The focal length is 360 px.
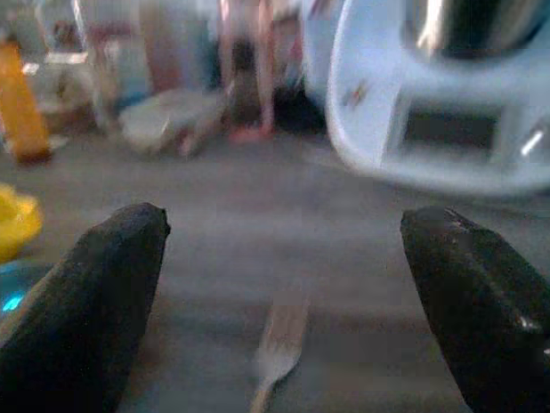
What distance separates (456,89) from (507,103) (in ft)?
0.164

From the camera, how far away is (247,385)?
0.638 ft

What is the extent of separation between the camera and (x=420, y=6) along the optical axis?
39.3 centimetres

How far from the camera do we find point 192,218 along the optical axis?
0.348m

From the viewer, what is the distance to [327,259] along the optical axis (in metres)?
0.290

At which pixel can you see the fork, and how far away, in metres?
(277, 344), 0.218 metres

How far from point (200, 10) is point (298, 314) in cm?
61.9

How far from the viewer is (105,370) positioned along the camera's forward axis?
0.217ft

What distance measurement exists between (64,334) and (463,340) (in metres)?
0.072

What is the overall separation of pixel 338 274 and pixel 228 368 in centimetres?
10.9

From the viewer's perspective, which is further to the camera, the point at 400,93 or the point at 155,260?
the point at 400,93

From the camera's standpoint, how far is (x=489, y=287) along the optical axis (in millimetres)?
64

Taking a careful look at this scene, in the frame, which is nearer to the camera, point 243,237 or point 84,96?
point 243,237

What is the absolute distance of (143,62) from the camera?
1.775 ft

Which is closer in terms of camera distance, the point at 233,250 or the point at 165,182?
the point at 233,250

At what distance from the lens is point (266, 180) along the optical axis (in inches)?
16.52

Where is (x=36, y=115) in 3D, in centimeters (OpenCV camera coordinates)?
(-31.3, -12.0, 46.8)

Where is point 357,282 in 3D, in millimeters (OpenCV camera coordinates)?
(60, 55, 265)
